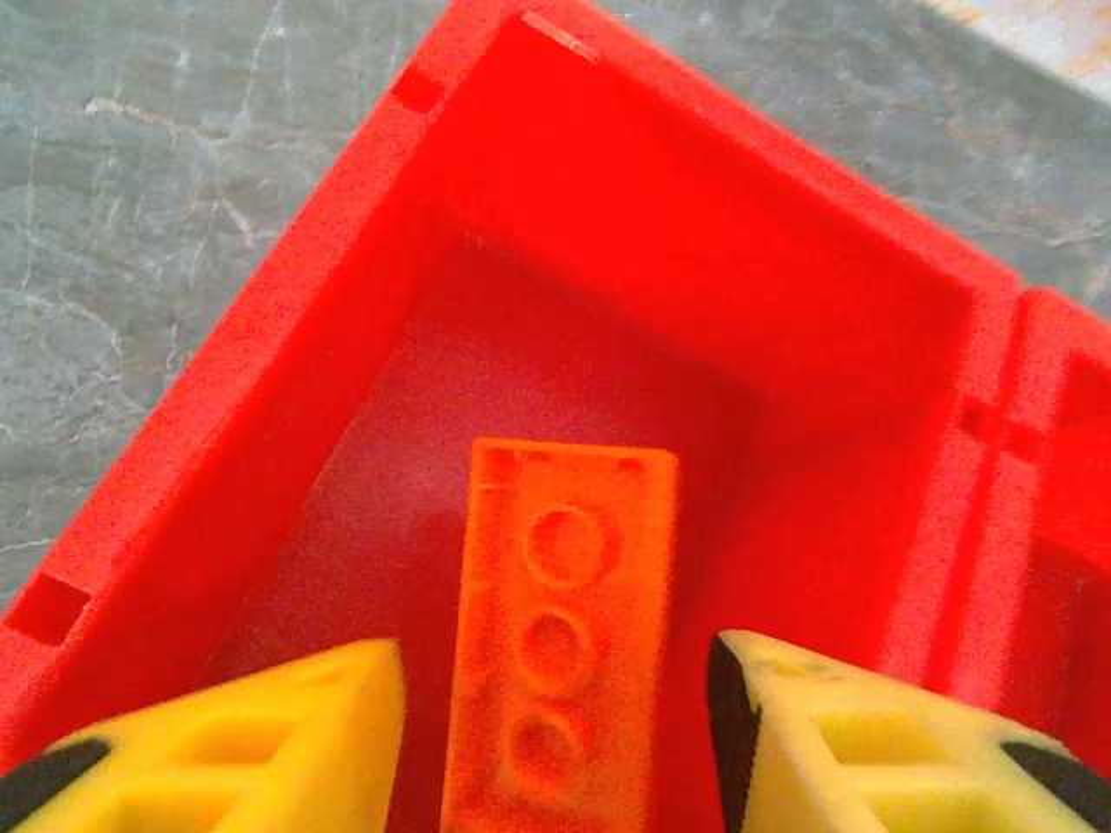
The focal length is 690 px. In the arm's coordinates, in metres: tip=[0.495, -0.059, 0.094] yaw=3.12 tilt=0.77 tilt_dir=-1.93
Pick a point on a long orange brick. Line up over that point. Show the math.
Long orange brick: at (559, 642)
Where the gripper would land: (537, 665)
Offset right in the picture ≈ 0.004 m
Offset up in the picture ≈ 0.003 m
Picture right, in the arm's axes = (cos(yaw), sin(yaw)) = (cos(3.12), sin(3.12)) = (-1.000, 0.022)
Picture up, in the arm's axes = (-sin(yaw), cos(yaw)) = (-0.022, -1.000)
Move = offset right × picture right + offset up × picture up = 0.004 × (-1.000, 0.022) + 0.003 × (-0.022, -1.000) = (-0.004, -0.003) m
New position = tip + move = (0.495, -0.059) + (-0.004, -0.003) = (0.491, -0.062) m
Distance to move = √((-0.004)² + (-0.003)²) = 0.005 m
Lined up before the move (within 0.02 m)? 0.005 < 0.02, so yes
